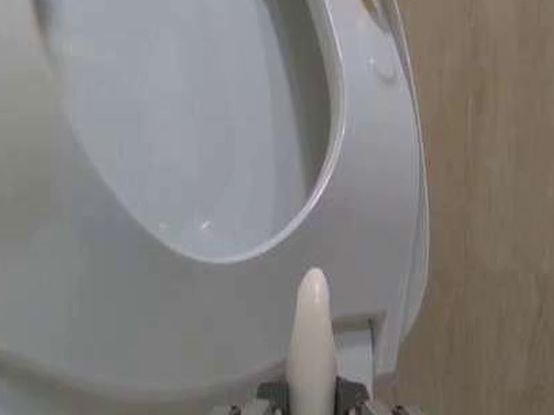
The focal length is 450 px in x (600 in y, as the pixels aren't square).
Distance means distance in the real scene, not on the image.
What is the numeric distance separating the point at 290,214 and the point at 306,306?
0.18 meters

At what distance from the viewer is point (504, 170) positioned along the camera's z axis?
61.5cm

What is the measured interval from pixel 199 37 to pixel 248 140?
0.229 feet

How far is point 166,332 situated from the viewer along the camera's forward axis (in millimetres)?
247

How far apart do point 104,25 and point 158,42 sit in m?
0.04

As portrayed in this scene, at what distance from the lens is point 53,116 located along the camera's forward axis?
0.21 meters

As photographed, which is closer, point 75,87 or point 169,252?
point 169,252

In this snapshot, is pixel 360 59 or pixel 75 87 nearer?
pixel 75 87

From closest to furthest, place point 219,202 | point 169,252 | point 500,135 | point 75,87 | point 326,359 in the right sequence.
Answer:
point 326,359 → point 169,252 → point 75,87 → point 219,202 → point 500,135

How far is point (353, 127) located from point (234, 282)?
0.13 metres

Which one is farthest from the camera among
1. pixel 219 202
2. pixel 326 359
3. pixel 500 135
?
pixel 500 135

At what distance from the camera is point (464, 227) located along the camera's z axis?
25.80 inches

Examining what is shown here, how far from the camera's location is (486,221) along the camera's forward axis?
0.63 meters

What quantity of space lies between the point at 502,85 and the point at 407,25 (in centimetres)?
20.2

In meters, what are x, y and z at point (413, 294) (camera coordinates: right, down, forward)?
(0.111, 0.054, 0.359)

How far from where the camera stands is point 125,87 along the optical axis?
0.31m

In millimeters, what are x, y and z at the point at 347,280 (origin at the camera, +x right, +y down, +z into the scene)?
(49, 39, 311)

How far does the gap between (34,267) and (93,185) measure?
0.127 ft

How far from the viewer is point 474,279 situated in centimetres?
63.6

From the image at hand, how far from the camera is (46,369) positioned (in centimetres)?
21.1

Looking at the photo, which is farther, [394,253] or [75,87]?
[394,253]

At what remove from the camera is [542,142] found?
57.8cm

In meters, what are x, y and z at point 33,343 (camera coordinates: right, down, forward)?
(-0.112, 0.047, 0.201)
